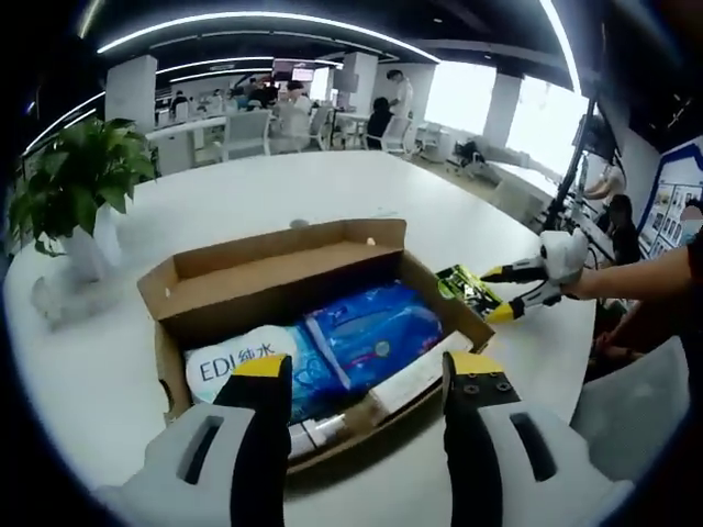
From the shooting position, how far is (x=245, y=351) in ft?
0.568

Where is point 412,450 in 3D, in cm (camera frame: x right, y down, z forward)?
(5.1, 19.7, 17.0)

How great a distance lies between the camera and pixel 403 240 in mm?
293

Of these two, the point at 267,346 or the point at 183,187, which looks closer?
the point at 267,346

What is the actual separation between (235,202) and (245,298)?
0.411 meters

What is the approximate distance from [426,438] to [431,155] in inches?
198.29

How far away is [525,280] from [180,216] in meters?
0.739

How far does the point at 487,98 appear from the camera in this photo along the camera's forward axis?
360.0 cm

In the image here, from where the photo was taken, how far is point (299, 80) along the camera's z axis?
251.7 cm

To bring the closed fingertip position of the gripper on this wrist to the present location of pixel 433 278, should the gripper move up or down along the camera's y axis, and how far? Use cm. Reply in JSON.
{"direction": "up", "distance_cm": 2.5}

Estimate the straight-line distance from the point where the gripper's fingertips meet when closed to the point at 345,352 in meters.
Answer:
0.088

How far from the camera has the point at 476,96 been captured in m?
3.764

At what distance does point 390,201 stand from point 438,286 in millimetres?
408

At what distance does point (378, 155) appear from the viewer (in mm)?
1056

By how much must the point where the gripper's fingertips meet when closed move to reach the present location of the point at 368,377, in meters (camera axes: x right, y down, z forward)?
(0.009, 0.065, 0.076)

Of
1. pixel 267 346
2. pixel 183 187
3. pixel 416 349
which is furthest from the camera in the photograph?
pixel 183 187

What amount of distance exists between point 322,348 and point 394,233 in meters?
0.176

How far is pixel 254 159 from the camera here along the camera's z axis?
80.7 centimetres

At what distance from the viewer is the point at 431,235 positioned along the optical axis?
0.504m

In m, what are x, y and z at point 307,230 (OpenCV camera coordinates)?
(-0.089, -0.042, 0.375)

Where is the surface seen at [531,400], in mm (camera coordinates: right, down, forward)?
(233, 199, 209)

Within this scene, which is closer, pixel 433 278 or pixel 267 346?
pixel 267 346

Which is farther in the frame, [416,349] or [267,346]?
[416,349]

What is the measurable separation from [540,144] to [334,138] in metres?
4.038

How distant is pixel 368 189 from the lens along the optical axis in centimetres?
66.8

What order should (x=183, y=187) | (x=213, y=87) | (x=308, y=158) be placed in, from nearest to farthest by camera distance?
(x=183, y=187), (x=308, y=158), (x=213, y=87)

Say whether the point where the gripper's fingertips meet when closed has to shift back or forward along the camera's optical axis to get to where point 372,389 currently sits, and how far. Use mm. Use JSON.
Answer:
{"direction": "forward", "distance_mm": 43}
